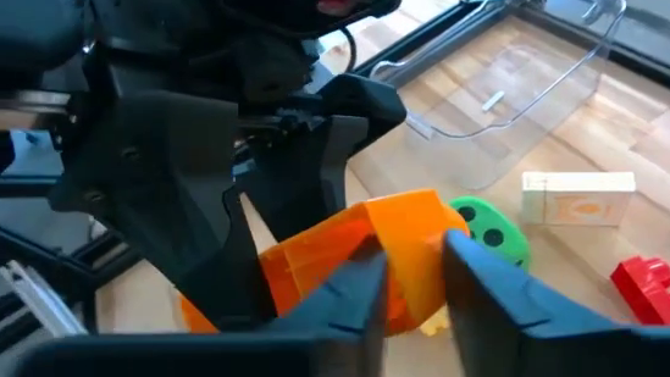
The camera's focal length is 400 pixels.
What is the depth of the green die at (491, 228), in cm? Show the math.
True size ≈ 8.2 cm
Edge pixels: (456, 199), (529, 261)
Size in the image = √((529 − 456)² + (261 − 199)²) = 96 px
Distance = focal length × true size / size in the image = 400 × 8.2 / 96 = 34.2 cm
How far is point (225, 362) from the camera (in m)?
0.03
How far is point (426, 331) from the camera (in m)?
0.36
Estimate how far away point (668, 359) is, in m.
0.03
